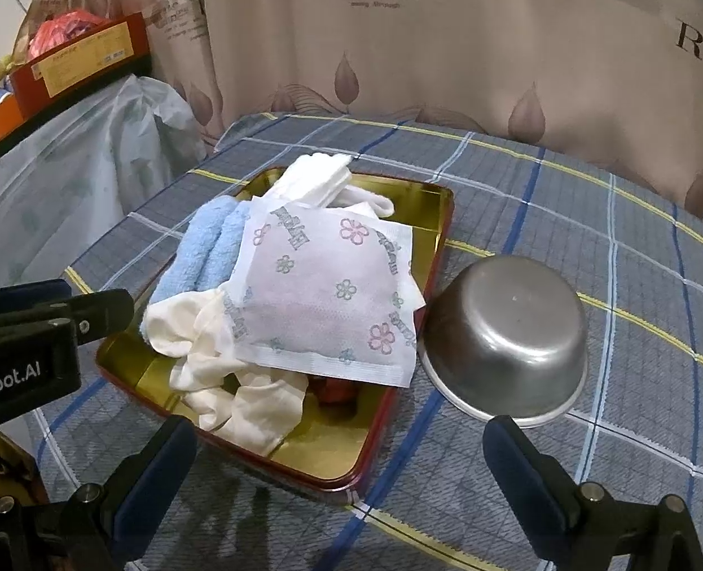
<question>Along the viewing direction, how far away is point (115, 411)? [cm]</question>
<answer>Around 19.2 cm</answer>
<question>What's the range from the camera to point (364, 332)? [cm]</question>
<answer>Around 14.8 cm</answer>
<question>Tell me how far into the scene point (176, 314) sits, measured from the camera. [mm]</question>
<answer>Around 171 mm</answer>
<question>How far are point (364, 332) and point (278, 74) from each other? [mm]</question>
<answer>Around 582 mm</answer>
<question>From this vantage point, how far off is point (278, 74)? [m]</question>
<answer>Around 0.540 m</answer>
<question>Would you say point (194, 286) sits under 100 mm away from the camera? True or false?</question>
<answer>False</answer>
